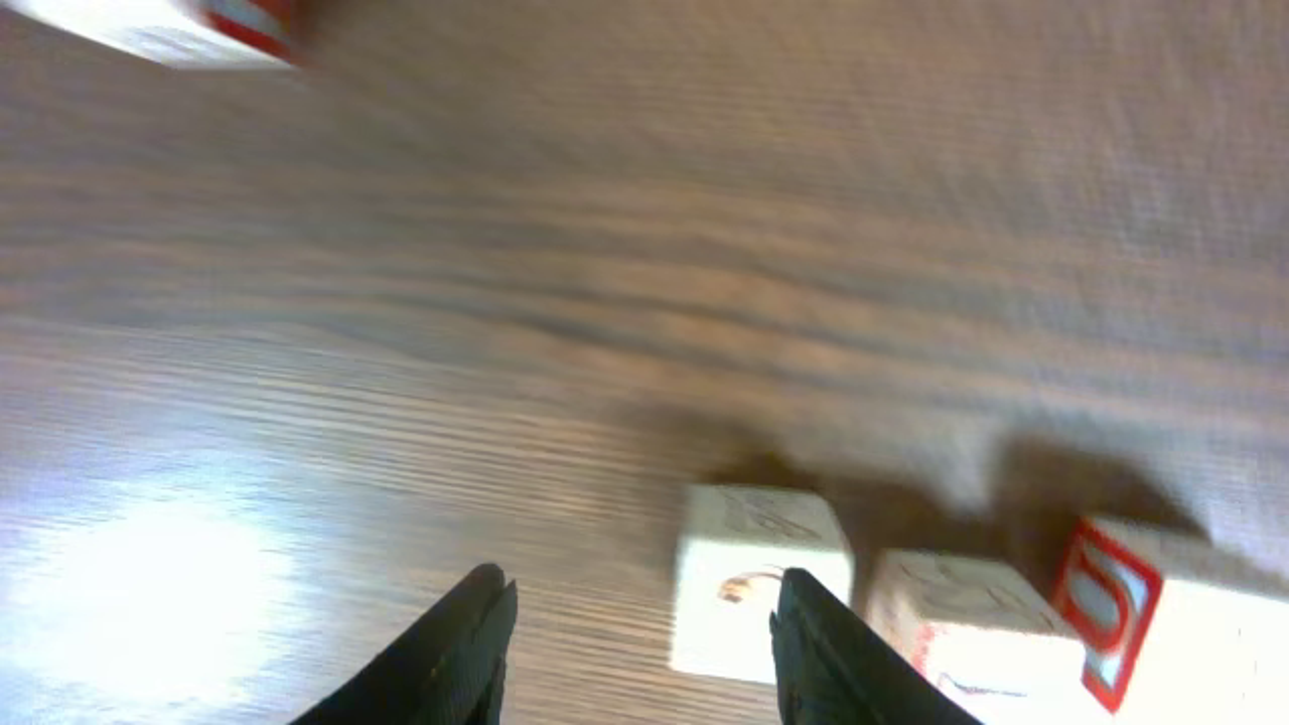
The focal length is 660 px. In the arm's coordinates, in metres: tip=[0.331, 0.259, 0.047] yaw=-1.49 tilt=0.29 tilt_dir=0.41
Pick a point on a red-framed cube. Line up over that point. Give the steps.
Red-framed cube: at (1108, 591)
Where the gripper would land: (663, 473)
Gap right in the image ≈ 0.092 m
Gap up in the image ≈ -0.016 m
Image right, in the arm's axes = (cos(yaw), sin(yaw)) = (cos(-1.49), sin(-1.49)) = (0.081, -0.997)
Image up, in the arm's axes = (-sin(yaw), cos(yaw)) = (0.997, 0.081)
Move = gap right × image right + gap up × image up = 0.092 × (0.081, -0.997) + (-0.016) × (0.997, 0.081) = (-0.009, -0.093) m
New position = tip + move = (0.331, 0.259) + (-0.009, -0.093) = (0.322, 0.166) m
Distance to move = √((-0.009)² + (-0.093)²) = 0.093 m
Lined up already (within 0.02 m)? 0.093 ≥ 0.02, so no
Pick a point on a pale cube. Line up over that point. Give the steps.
Pale cube: at (750, 570)
Where the gripper would land: (663, 473)
Gap right in the image ≈ 0.019 m
Gap up in the image ≈ -0.011 m
Image right, in the arm's axes = (cos(yaw), sin(yaw)) = (cos(-1.49), sin(-1.49)) = (0.081, -0.997)
Image up, in the arm's axes = (-sin(yaw), cos(yaw)) = (0.997, 0.081)
Move = gap right × image right + gap up × image up = 0.019 × (0.081, -0.997) + (-0.011) × (0.997, 0.081) = (-0.009, -0.020) m
New position = tip + move = (0.331, 0.259) + (-0.009, -0.020) = (0.322, 0.239) m
Distance to move = √((-0.009)² + (-0.020)²) = 0.022 m
Lined up already (within 0.02 m)? 0.022 ≥ 0.02, so no
